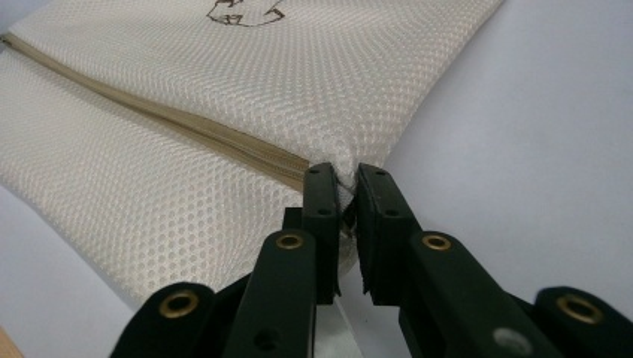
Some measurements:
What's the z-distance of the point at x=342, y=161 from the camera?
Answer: Approximately 9.7 cm.
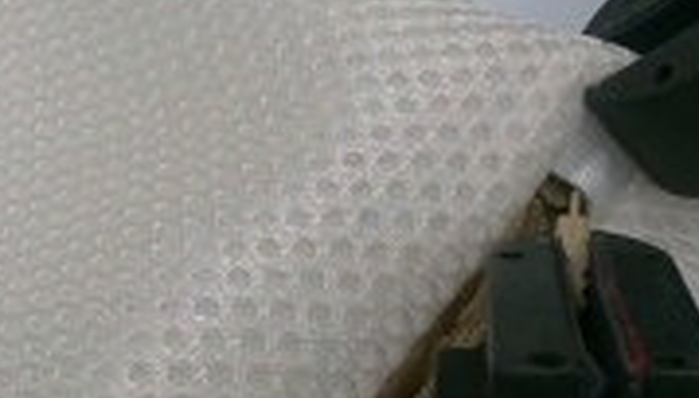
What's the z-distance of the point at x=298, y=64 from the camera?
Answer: Approximately 13.6 cm.
